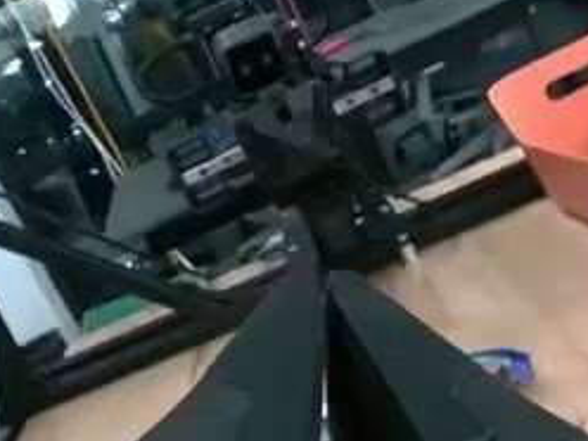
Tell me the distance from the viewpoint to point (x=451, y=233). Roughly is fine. approx. 75 centimetres
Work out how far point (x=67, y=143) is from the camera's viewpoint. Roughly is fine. approx. 361 centimetres
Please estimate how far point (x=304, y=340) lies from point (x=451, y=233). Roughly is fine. approx. 69 centimetres
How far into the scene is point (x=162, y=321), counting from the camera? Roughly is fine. approx. 82 centimetres
